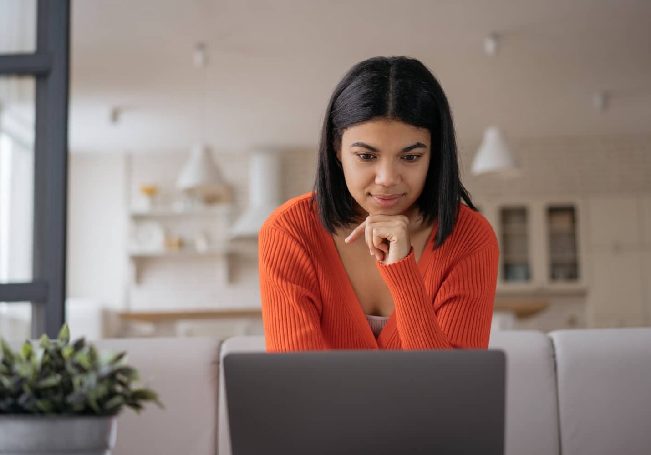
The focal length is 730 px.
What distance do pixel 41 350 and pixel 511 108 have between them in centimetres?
655

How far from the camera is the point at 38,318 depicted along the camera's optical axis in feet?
7.63

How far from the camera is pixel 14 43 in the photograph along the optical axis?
2.40m

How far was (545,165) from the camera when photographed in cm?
801

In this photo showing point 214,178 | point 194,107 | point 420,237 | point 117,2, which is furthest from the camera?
point 194,107

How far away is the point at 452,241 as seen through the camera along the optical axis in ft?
5.39

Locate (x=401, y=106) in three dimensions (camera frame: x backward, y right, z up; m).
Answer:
(-1.48, 0.15, 0.25)

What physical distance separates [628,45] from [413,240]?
4.30m

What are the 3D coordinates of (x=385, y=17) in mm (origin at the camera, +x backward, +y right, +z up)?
(-4770, 393, 1367)

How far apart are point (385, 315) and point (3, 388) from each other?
102cm

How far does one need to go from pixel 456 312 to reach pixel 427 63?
4.42m

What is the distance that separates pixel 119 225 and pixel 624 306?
218 inches

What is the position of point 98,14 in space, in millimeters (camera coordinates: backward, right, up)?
(-4672, -1453, 1363)

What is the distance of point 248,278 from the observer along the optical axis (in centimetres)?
810

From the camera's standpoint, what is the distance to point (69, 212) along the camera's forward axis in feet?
26.4

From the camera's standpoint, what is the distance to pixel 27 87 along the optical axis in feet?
7.85

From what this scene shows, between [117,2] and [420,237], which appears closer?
[420,237]

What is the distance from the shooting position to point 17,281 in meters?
2.34

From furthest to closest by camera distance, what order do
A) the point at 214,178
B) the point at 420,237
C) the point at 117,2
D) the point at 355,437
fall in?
the point at 214,178, the point at 117,2, the point at 420,237, the point at 355,437

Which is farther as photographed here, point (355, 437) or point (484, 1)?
point (484, 1)

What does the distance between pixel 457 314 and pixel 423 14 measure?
3546 millimetres

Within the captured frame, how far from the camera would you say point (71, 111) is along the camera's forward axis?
21.9 feet

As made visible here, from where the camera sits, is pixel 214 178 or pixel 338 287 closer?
pixel 338 287
